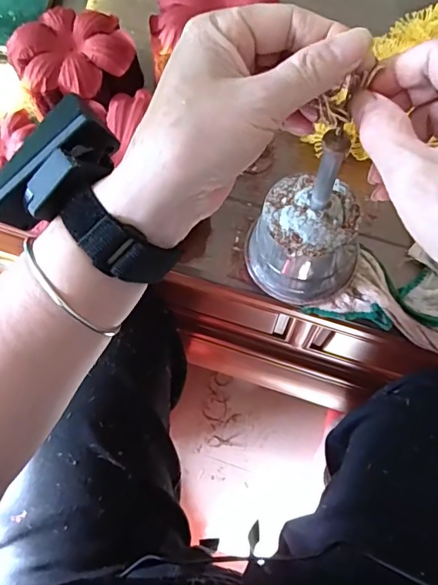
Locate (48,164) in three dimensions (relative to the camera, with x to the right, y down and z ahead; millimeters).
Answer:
(-79, -59, 222)

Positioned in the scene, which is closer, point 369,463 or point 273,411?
point 369,463

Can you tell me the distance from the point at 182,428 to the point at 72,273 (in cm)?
68.3

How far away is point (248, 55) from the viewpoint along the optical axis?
227mm

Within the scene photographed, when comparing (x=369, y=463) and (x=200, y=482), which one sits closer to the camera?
(x=369, y=463)

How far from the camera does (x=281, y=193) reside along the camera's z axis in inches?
13.59

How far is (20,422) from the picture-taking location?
0.860 ft

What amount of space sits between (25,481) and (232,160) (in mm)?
333

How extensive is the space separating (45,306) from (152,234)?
6.1 centimetres

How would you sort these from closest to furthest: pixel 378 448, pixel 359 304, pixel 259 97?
pixel 259 97, pixel 359 304, pixel 378 448

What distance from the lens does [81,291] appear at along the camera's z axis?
23.0 centimetres

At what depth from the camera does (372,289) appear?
36.9cm

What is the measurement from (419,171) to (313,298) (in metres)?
0.193

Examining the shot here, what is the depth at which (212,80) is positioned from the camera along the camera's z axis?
209 millimetres

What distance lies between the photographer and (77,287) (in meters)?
0.228

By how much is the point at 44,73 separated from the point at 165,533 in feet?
1.361

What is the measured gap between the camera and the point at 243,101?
0.205 meters

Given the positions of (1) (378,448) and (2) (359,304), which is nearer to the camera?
(2) (359,304)

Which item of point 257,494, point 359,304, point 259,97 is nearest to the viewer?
point 259,97

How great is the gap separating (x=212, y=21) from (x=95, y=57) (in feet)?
0.753

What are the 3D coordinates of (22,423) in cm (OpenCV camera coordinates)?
(-10.6, 7.1, 26.4)

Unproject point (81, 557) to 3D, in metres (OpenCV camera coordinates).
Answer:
(-0.112, 0.214, 0.400)

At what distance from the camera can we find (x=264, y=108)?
208mm
